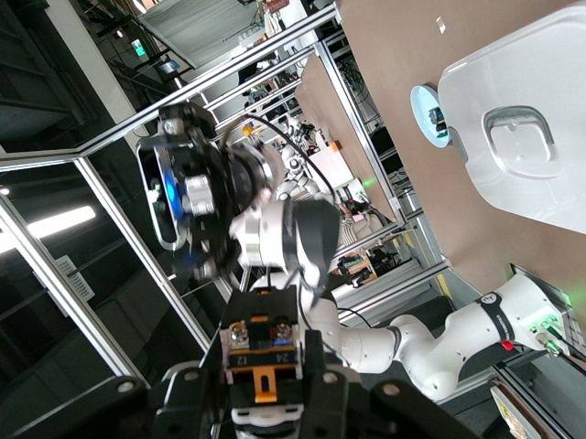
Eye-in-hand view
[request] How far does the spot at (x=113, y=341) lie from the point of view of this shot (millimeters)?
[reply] The depth is 1058 mm.
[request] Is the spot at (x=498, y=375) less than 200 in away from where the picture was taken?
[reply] Yes.
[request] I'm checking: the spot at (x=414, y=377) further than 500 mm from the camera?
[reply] Yes.
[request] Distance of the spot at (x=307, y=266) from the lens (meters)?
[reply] 0.310 m from the camera.
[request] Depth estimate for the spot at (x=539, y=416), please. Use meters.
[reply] Maybe 1.424 m.
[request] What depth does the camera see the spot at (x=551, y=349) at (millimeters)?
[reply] 843 mm.
